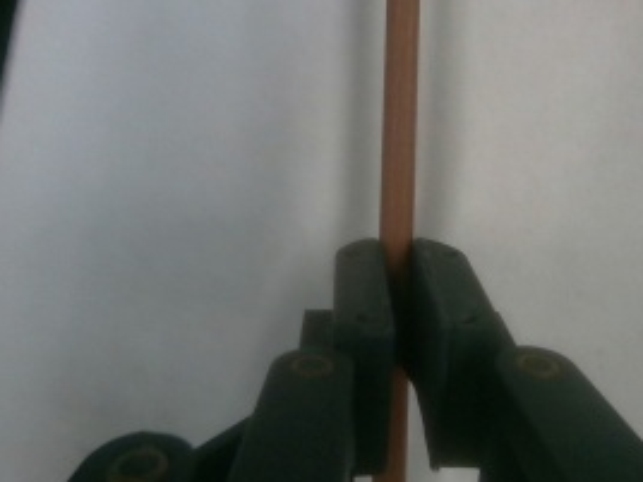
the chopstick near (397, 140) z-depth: 9 cm
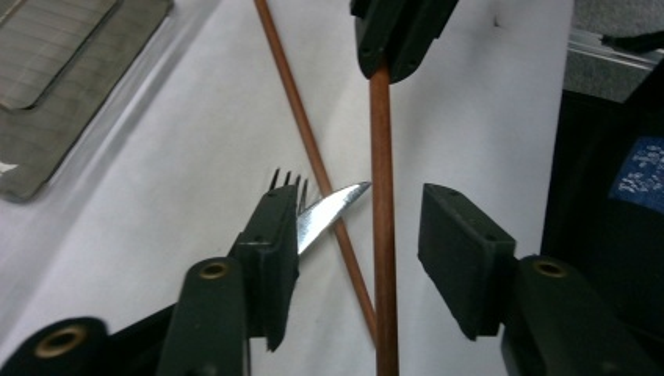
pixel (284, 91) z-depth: 20 cm
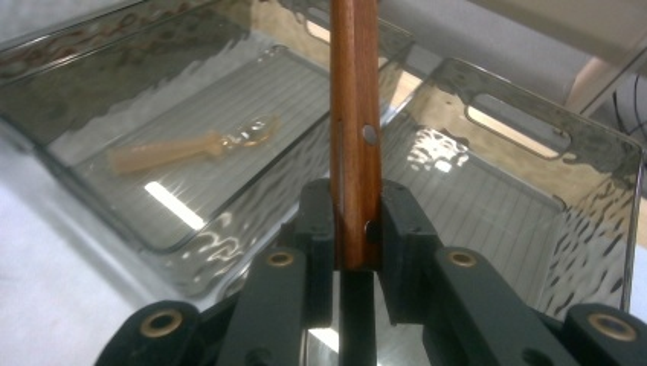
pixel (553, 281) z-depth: 23 cm
